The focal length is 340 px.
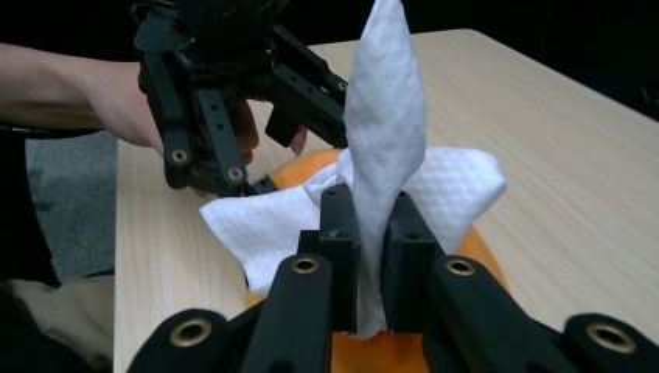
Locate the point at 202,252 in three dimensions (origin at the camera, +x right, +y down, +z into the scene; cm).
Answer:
(-9.2, 4.8, 24.6)

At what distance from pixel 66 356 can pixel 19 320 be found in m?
0.057

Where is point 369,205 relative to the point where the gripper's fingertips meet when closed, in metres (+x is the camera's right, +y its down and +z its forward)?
(0.001, -0.002, -0.033)

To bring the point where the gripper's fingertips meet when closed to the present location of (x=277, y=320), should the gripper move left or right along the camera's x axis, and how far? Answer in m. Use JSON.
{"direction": "left", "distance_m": 0.017}

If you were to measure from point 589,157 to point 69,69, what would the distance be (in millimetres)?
471

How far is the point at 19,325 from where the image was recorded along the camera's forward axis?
0.803 ft

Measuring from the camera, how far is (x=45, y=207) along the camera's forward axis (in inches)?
45.58

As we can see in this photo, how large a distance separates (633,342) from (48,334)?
0.353 metres

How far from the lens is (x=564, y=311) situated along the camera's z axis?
22.6 cm

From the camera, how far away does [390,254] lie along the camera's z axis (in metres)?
0.077

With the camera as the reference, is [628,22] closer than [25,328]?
No

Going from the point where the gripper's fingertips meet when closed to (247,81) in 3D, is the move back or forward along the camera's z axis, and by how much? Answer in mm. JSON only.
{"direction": "forward", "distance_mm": 59}

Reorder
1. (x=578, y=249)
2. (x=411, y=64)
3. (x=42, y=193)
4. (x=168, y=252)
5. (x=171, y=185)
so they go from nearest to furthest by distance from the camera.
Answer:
1. (x=411, y=64)
2. (x=171, y=185)
3. (x=168, y=252)
4. (x=578, y=249)
5. (x=42, y=193)

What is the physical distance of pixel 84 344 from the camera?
0.261 m

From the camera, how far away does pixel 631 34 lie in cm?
123.1

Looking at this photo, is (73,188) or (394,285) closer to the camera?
(394,285)

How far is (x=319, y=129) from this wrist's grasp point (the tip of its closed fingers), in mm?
80

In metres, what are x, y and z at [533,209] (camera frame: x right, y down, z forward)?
(0.180, 0.020, 0.295)

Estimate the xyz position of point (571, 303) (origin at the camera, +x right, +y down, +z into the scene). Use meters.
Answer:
(0.166, 0.081, 0.230)

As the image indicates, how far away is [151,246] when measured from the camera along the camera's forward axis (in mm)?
248

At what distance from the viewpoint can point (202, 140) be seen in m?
0.156

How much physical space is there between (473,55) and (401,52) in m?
0.552

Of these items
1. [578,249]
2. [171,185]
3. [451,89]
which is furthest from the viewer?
[451,89]

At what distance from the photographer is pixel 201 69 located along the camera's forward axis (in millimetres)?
151

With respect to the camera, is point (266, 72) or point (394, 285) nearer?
point (394, 285)

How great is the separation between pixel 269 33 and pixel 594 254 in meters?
0.287

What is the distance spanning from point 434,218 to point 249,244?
5.3cm
